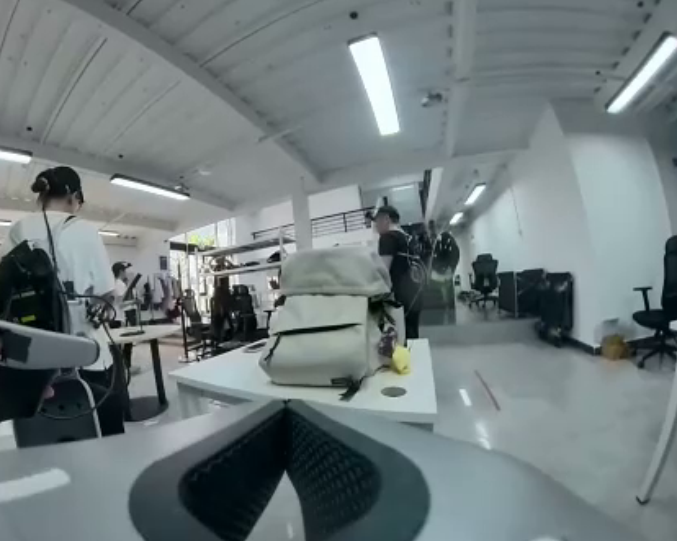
1. Need depth of the surface at (113, 203) from the camera. (in m) Number only.
3.07
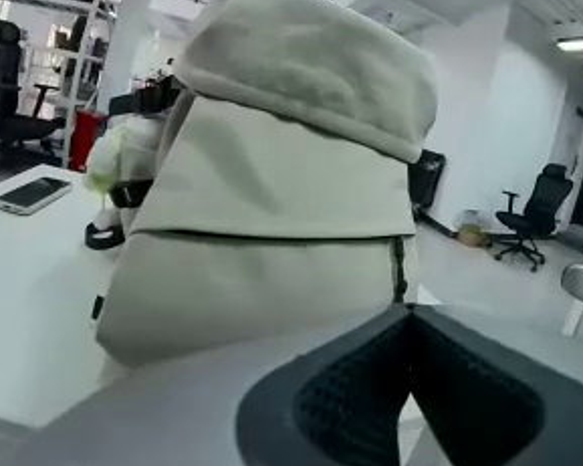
2. Need depth of the surface at (176, 317) from the camera. (in m) Number only.
0.22
